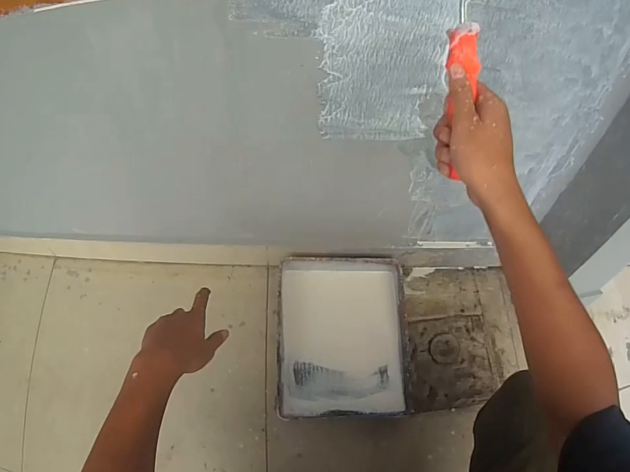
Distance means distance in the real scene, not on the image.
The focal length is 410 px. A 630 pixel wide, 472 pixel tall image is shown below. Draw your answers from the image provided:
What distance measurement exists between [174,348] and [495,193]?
382mm

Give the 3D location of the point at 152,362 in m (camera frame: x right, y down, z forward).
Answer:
(-0.183, 0.143, 0.419)

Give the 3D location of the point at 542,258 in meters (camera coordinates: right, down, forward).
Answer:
(0.202, 0.023, 0.325)

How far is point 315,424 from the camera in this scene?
2.536 ft

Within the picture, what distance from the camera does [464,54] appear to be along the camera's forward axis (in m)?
0.352

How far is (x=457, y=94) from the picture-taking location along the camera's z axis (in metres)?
0.348

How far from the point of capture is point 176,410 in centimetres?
79.9

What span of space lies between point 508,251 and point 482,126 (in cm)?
11.6

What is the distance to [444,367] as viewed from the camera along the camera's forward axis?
2.868ft

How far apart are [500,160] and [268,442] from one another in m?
0.713

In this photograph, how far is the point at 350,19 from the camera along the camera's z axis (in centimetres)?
47.4

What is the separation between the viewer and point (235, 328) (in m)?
0.897

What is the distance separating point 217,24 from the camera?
18.64 inches

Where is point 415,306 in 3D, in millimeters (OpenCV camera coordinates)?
(240, 173, 958)

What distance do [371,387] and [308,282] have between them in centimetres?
27.4

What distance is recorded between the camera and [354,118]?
0.623 m
